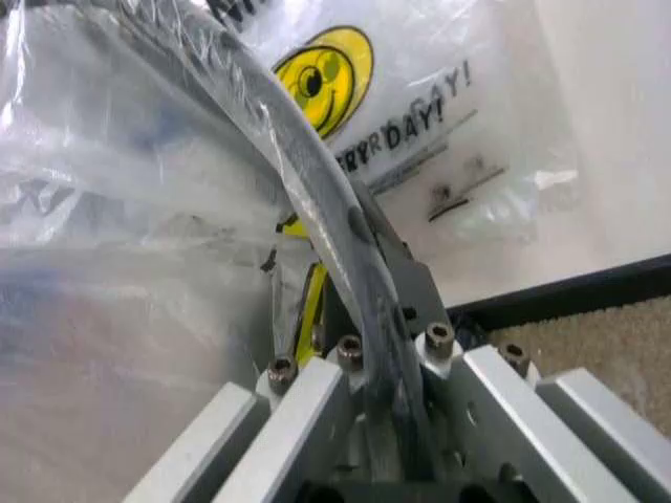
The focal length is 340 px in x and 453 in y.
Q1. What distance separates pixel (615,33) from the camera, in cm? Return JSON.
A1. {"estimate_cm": 28.6}

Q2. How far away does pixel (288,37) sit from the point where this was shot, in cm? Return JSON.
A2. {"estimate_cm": 28.6}

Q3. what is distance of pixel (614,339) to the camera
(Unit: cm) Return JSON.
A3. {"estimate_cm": 41.8}

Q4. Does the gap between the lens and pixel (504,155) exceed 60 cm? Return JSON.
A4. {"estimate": false}

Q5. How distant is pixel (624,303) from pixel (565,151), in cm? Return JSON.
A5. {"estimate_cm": 27.6}

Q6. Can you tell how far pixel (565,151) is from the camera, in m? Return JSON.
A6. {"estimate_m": 0.260}

